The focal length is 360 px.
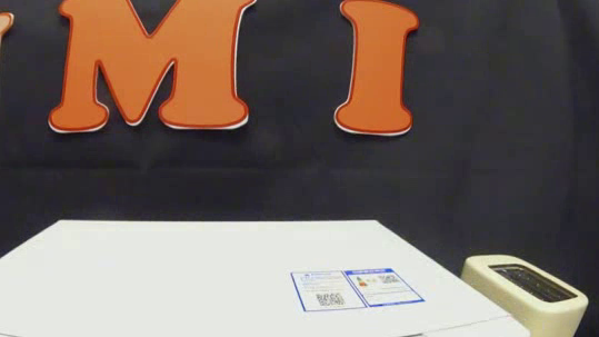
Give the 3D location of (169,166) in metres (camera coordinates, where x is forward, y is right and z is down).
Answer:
(0.578, -0.220, -0.008)

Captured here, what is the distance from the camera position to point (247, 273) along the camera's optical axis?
25.1cm

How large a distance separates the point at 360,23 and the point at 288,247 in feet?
1.69

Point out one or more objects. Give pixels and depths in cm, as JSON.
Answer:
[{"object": "white microwave oven", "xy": [205, 316], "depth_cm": 18.2}]

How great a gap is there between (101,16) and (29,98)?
0.21 m

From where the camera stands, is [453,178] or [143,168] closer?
[143,168]

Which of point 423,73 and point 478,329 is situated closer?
point 478,329

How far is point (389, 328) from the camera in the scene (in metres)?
0.17

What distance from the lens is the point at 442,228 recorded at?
706mm

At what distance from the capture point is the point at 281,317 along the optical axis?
0.19m

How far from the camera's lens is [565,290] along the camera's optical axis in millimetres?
379

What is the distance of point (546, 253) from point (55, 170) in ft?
3.68

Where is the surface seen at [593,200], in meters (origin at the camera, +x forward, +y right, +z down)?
(0.674, 0.749, 0.060)

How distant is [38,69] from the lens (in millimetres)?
501

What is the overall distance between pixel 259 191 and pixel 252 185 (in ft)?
0.06

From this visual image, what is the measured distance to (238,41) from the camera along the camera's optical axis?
575 mm

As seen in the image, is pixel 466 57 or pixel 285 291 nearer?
pixel 285 291

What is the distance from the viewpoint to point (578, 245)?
69.9 centimetres
